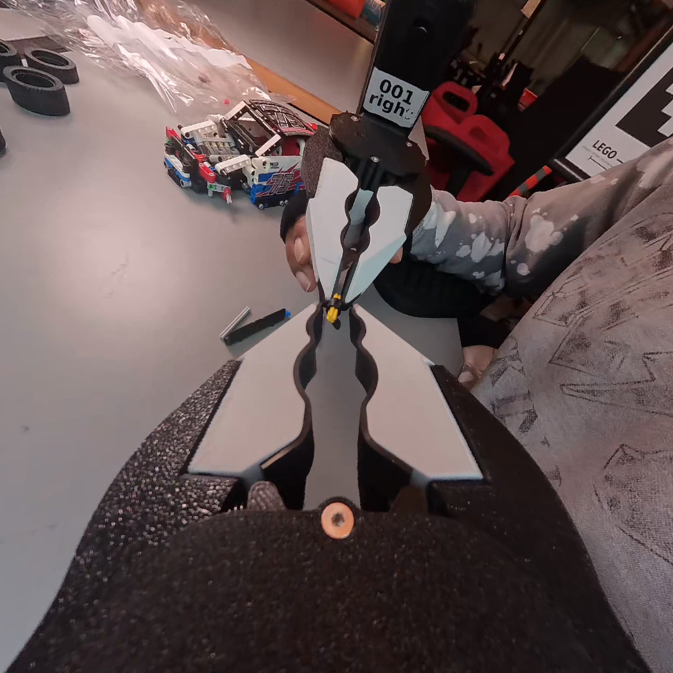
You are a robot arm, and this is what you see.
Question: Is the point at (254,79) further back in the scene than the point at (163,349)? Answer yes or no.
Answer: Yes

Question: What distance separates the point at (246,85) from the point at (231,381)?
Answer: 569 millimetres

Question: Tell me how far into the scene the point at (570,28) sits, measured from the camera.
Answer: 3949 millimetres

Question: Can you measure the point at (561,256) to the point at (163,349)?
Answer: 403 millimetres

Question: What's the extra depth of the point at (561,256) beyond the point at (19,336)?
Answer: 142 millimetres

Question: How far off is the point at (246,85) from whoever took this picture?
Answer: 459 millimetres

